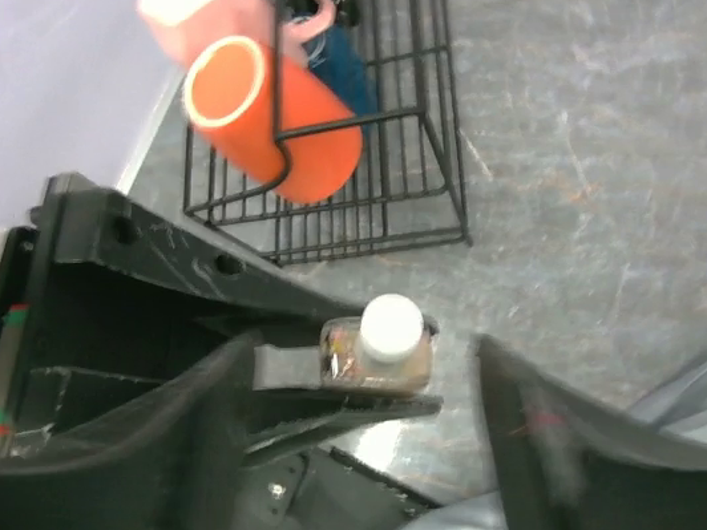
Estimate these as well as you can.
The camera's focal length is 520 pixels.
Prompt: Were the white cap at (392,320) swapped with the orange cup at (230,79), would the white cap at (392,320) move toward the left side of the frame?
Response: yes

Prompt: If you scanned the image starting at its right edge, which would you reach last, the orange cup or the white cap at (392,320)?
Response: the orange cup

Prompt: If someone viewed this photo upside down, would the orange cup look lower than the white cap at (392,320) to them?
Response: yes

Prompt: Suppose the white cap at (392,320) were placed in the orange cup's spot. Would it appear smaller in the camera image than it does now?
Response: yes

